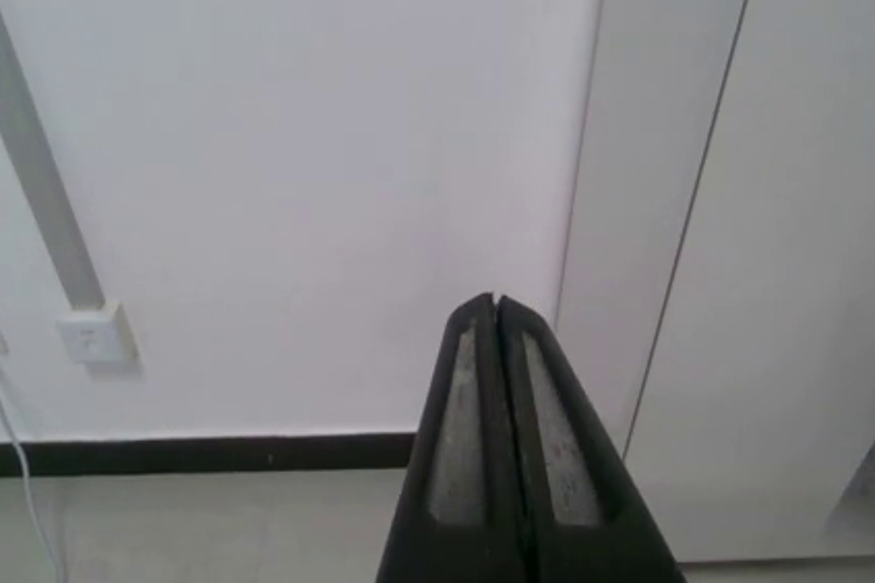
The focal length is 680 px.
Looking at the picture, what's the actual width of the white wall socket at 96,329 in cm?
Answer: 7
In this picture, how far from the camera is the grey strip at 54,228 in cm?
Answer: 64
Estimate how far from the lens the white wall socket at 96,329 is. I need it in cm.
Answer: 70
